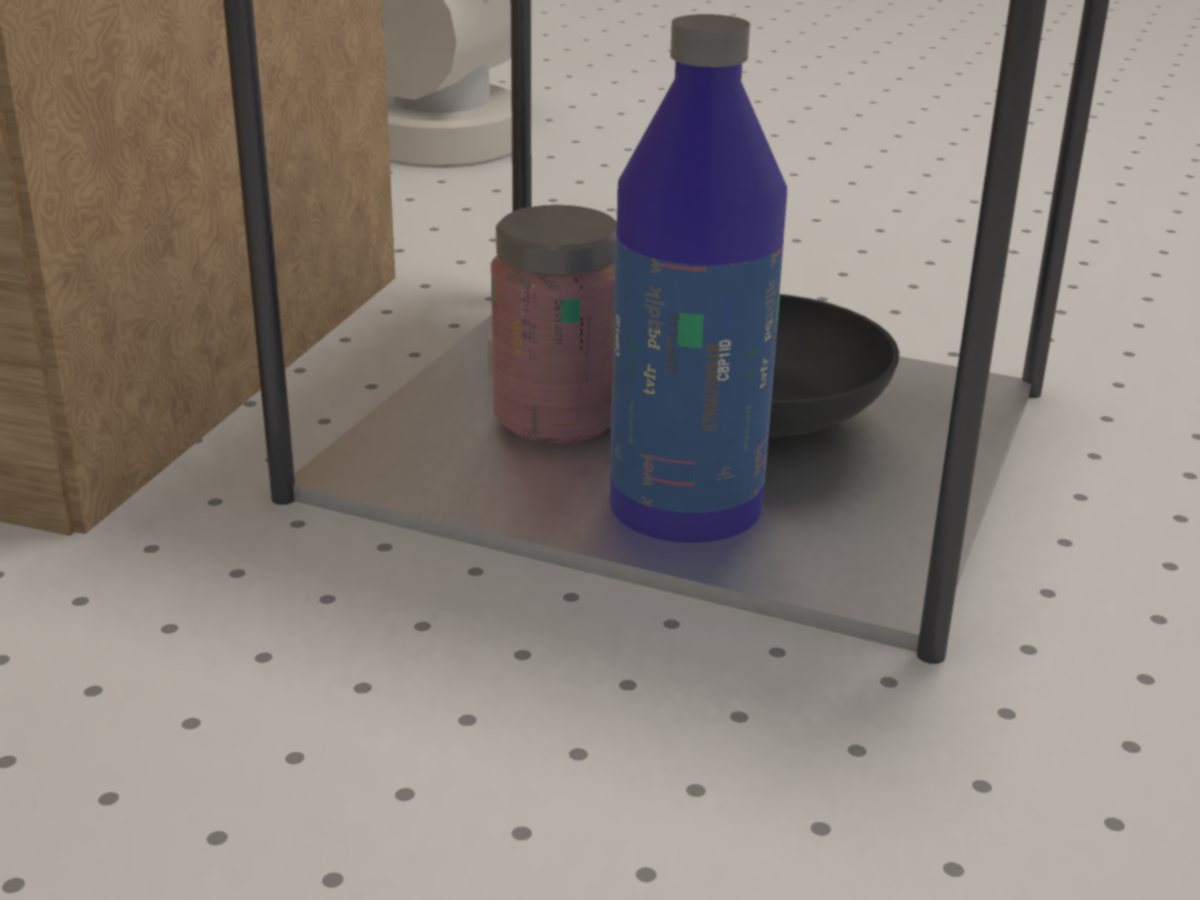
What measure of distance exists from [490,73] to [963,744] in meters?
0.96

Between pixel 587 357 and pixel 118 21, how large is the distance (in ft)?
0.81

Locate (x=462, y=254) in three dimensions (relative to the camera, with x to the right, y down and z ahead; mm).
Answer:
(-87, -124, 964)

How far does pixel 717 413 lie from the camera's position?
61.8 centimetres

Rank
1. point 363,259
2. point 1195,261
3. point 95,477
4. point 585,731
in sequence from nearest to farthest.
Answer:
point 585,731
point 95,477
point 363,259
point 1195,261

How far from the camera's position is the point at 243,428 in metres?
0.75

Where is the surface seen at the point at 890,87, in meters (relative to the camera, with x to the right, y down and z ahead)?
(0.257, -0.321, 1.344)

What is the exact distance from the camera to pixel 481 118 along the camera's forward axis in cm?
111.2

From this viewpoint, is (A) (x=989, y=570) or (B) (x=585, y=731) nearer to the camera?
(B) (x=585, y=731)

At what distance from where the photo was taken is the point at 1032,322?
779 millimetres

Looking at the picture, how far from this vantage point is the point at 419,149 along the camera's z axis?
3.638 feet

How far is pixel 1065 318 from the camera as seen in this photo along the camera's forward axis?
890 millimetres

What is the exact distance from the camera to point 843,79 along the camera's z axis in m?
1.36

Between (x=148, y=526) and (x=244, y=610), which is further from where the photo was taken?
(x=148, y=526)

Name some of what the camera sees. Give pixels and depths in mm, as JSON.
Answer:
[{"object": "bottle", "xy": [696, 299], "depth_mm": 593}]

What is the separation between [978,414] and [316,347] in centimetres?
41.8

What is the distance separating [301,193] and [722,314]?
29.6 centimetres

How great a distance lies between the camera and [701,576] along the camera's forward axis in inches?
24.54
